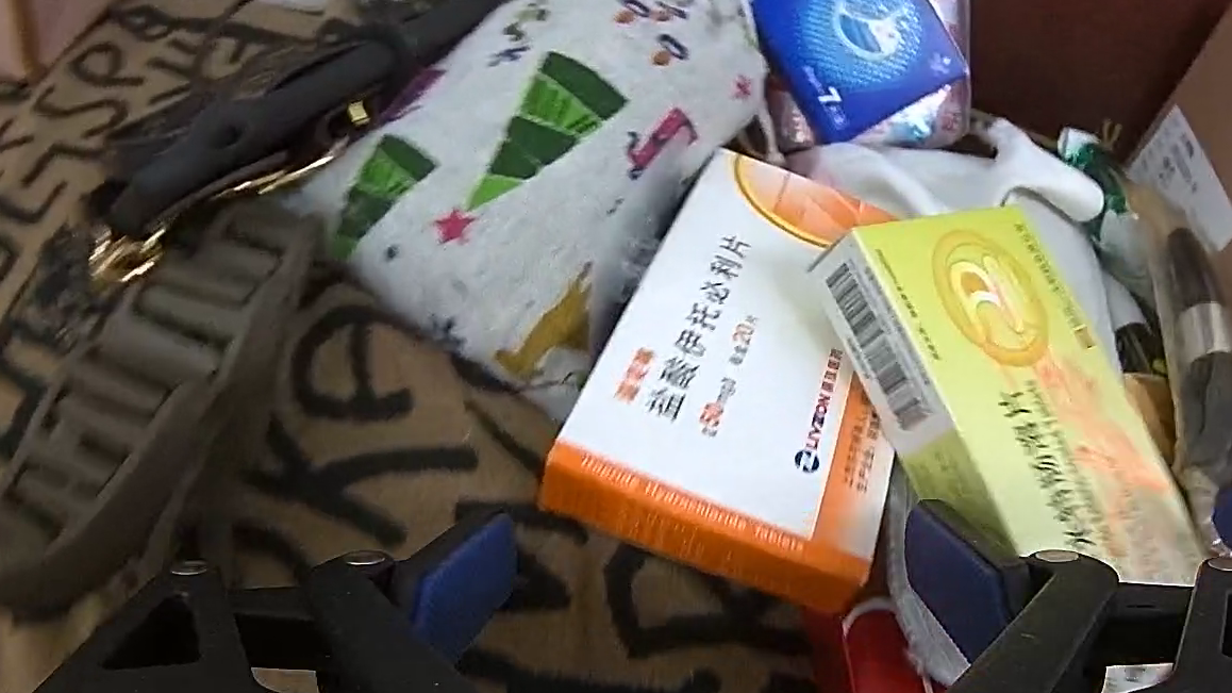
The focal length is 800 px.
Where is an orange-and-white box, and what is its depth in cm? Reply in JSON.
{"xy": [721, 438], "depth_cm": 16.0}
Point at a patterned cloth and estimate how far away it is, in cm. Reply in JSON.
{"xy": [449, 461], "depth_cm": 17.0}
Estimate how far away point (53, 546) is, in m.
0.089
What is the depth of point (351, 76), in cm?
17.3
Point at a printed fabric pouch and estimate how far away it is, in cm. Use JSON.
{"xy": [502, 212], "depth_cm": 17.6}
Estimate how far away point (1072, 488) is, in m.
0.156
